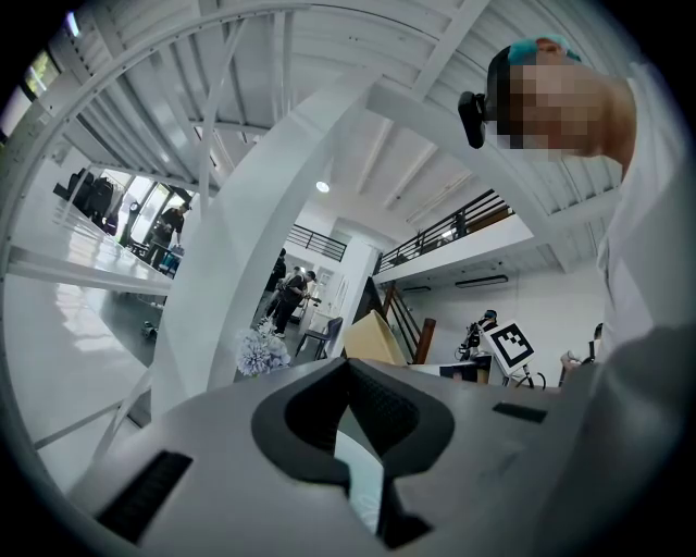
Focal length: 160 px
Between pixel x=398, y=210 and pixel x=477, y=254, the one that lies farther from the camera is pixel x=398, y=210.
From where the picture was taken, pixel x=206, y=331 is about 0.35 m away.
The Euclidean distance from pixel x=381, y=370 to pixel x=208, y=281 measures 0.49 m.
Measured point to point, pixel x=477, y=254 and pixel x=421, y=348 are 1.81 m apart.
From the camera's viewpoint, the farther of pixel x=208, y=281 and pixel x=381, y=370 is pixel x=208, y=281.
Pixel x=444, y=288 sits deeper in the scene than pixel x=421, y=348, by 1.27 m.
In the real scene, pixel x=206, y=331 and pixel x=444, y=288 are separated by 4.51 m, point to point.
